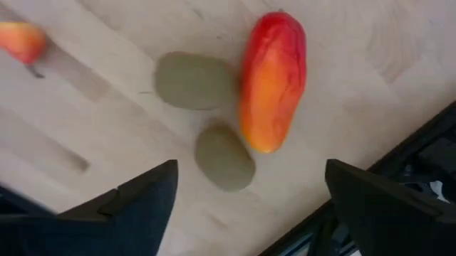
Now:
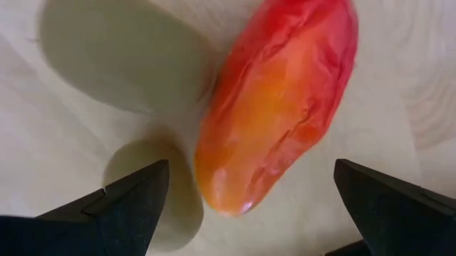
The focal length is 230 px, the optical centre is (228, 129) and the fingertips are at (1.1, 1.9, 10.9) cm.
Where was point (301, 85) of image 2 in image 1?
[280, 69]
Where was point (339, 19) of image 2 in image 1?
[287, 32]
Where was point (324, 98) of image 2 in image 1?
[294, 71]
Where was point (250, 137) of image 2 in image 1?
[264, 104]
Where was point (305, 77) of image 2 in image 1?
[280, 65]
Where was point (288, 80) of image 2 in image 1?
[273, 69]
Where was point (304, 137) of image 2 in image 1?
[292, 95]
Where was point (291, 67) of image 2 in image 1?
[272, 63]
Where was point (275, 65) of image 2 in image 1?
[264, 64]
